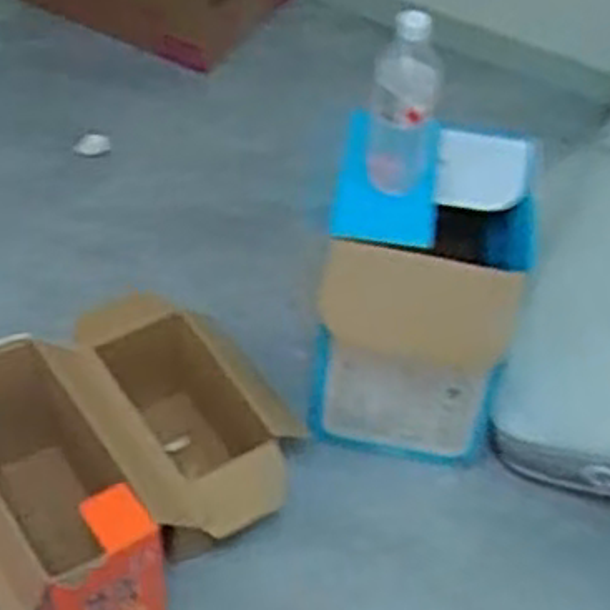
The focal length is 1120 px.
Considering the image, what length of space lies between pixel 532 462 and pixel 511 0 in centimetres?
107.9

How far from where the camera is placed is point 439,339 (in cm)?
130.5

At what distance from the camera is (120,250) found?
1.718m

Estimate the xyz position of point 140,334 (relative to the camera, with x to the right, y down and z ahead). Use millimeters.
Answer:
(-209, 38, 1412)

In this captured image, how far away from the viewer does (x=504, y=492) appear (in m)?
1.445

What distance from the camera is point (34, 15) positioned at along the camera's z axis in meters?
1.922

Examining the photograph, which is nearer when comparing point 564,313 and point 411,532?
point 411,532

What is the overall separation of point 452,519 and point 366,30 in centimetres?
87.6

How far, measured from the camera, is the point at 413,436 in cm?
145.9

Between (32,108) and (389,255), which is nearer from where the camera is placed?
(389,255)

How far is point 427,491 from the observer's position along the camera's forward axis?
1.448 meters

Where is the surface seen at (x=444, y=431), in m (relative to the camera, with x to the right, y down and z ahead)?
(0.179, 0.163, 1.445)

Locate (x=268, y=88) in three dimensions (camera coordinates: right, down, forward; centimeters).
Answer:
(-6.2, -35.8, 187.8)

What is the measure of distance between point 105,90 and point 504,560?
1014 millimetres

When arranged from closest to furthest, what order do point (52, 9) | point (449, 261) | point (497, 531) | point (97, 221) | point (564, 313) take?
point (449, 261)
point (497, 531)
point (564, 313)
point (97, 221)
point (52, 9)

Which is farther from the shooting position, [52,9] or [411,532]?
[52,9]

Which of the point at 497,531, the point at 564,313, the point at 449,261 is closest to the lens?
the point at 449,261

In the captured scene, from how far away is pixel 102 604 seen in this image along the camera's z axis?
122.9cm

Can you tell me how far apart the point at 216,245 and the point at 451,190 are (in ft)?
1.703

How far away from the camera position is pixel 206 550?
4.568 feet

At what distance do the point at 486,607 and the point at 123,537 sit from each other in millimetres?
468

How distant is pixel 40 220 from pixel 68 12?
0.420 m

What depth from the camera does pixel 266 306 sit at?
5.532 ft
